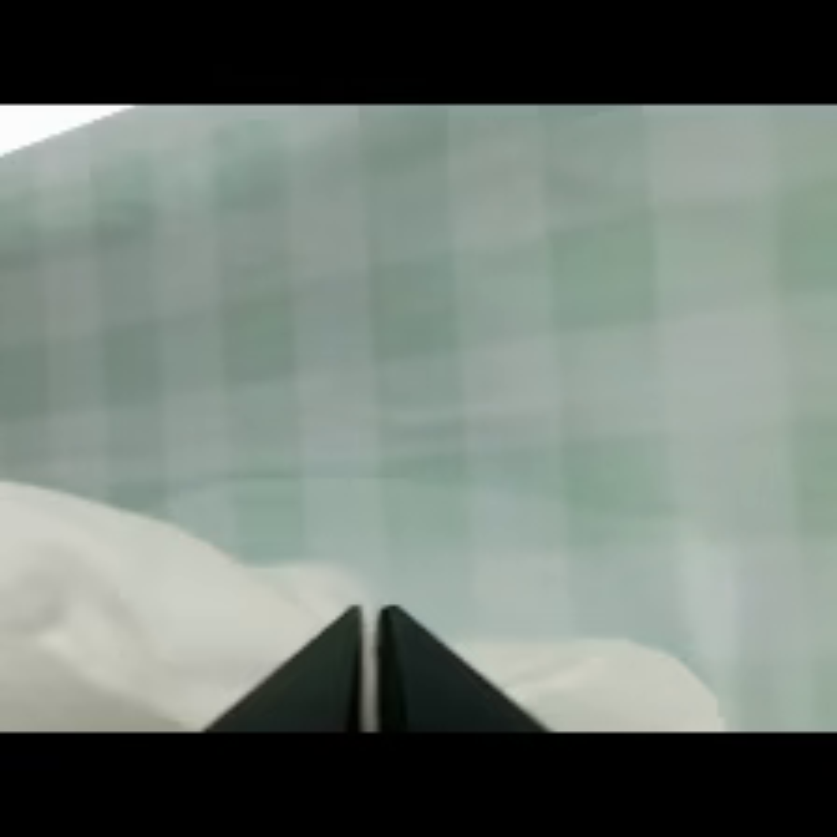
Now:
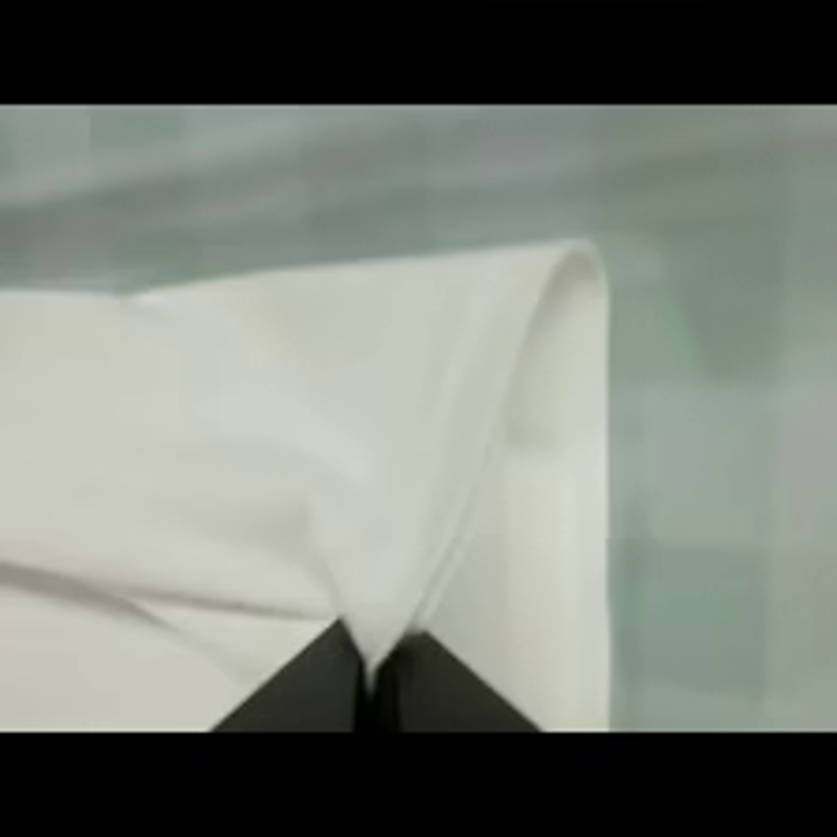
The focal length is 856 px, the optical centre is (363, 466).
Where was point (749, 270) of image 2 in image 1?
out of view
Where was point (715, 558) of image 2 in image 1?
out of view
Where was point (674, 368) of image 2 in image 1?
out of view
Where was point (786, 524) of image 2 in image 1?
out of view
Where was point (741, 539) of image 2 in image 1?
out of view
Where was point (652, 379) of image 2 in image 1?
out of view
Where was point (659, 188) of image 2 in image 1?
out of view
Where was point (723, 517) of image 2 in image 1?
out of view
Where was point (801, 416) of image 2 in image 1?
out of view
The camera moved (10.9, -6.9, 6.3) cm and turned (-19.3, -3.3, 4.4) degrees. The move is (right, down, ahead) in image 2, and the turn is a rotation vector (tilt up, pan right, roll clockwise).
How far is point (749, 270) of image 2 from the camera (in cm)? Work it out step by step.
Same point in image 1: out of view, so can't triangulate
Depth ≈ 18.9 cm
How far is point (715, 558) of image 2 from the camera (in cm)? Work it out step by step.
Same point in image 1: out of view, so can't triangulate
Depth ≈ 21.0 cm
